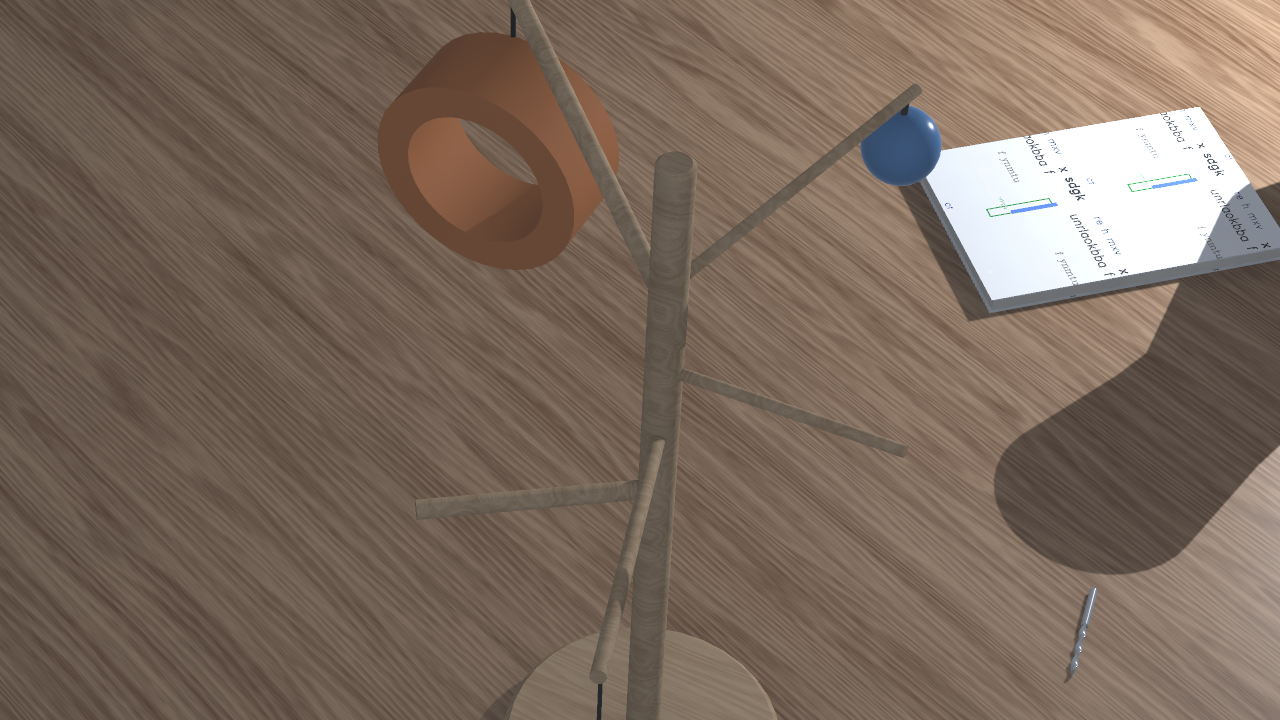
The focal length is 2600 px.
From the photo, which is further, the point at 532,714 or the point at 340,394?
the point at 340,394

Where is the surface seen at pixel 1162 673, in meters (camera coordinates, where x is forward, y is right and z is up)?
(1.499, 0.301, -0.181)

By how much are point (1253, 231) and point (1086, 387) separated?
0.614 feet

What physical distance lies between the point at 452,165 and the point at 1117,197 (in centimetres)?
60.5

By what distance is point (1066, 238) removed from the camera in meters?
1.73

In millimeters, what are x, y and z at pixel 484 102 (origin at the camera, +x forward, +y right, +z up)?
(1245, -74, 123)

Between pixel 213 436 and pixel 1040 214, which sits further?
pixel 1040 214

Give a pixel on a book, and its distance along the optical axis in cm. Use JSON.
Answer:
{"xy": [1099, 209], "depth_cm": 175.5}

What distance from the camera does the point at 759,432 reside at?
1.62 meters

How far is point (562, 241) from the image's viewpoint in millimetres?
1284

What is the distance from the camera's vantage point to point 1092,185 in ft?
5.81

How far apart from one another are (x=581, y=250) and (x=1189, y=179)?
16.58 inches

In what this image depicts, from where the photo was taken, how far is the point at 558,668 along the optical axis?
146.9 cm

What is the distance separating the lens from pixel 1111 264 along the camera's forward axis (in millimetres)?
1718

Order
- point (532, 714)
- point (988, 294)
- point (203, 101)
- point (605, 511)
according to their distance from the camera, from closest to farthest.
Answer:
point (532, 714)
point (605, 511)
point (988, 294)
point (203, 101)

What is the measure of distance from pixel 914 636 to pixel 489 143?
0.50m

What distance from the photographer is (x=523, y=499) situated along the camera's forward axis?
1277 millimetres

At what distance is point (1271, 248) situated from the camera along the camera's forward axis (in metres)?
1.74
